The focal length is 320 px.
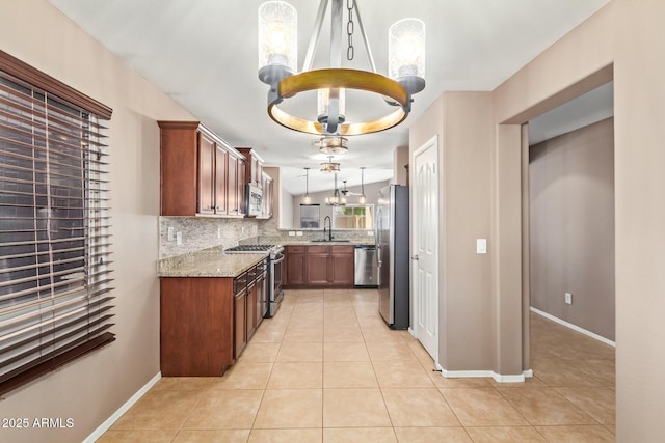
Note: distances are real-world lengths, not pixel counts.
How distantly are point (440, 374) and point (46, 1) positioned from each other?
3641mm

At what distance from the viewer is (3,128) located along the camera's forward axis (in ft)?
4.62

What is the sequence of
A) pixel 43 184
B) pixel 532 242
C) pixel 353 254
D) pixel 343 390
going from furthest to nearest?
pixel 353 254 > pixel 532 242 > pixel 343 390 > pixel 43 184

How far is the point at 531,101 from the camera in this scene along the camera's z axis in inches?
90.0

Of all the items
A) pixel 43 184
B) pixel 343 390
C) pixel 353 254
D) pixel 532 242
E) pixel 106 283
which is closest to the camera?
pixel 43 184

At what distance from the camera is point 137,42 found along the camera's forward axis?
2.05m

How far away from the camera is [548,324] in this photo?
412cm

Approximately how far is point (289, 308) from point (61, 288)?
3339 mm

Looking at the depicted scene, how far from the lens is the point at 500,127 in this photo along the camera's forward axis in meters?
2.73

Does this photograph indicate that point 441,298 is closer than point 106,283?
No

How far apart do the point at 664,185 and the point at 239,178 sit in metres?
3.82

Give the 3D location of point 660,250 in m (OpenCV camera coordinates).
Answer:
(1.42, 0.13, 1.40)

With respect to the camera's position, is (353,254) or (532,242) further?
(353,254)

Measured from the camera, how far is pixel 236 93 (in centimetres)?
287

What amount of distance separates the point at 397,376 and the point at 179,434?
66.6 inches

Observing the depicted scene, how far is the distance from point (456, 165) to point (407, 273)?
1.60 m

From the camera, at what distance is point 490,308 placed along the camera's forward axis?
2805 millimetres

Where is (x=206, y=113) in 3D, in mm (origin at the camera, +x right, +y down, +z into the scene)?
(-1342, -1149, 3432)

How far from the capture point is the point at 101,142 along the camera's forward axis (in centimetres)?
210

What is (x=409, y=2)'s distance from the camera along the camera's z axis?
1664 mm

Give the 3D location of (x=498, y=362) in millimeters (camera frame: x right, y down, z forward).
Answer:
(1398, 1192, 2723)

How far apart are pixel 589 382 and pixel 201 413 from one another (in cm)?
309

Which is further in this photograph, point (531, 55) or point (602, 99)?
point (602, 99)
